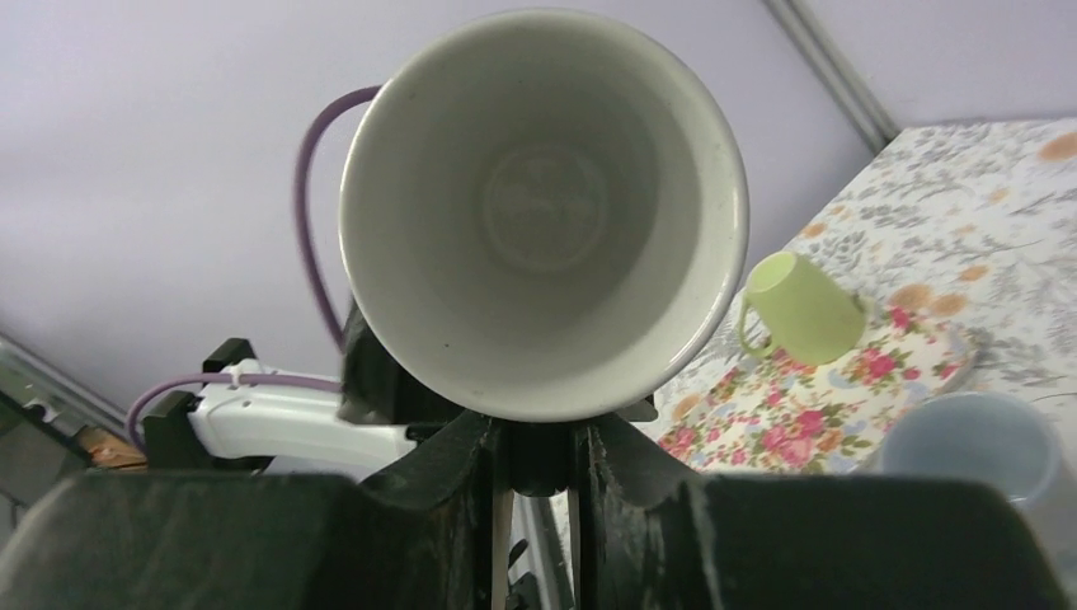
Toward the green mug, the floral tray @ (790, 418) must move in the image in this vertical direction: up.
To sit at the horizontal centre of the frame, the floral tray @ (790, 418) should move left.
In order to be centred horizontally, the handle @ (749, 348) would have to be shifted to the left.
To get to the spot where the green mug @ (813, 317) is, the handle @ (749, 348) should go, by the camera's axes, 1 centimeter right, 4 centimeters up and 12 centimeters back.
